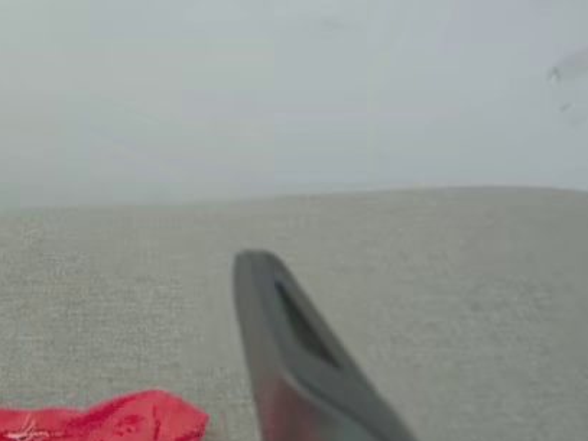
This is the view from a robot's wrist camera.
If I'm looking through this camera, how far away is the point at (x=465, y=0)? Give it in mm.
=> The camera is 639 millimetres from the point at (x=465, y=0).
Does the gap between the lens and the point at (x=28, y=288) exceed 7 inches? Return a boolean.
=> True
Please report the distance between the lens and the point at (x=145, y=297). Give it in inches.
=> Roughly 15.0 inches.
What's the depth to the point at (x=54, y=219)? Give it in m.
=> Approximately 0.463 metres.
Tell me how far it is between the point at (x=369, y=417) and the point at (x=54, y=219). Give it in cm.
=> Around 41.9 centimetres, point to point.
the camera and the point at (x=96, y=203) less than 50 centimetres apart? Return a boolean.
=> False
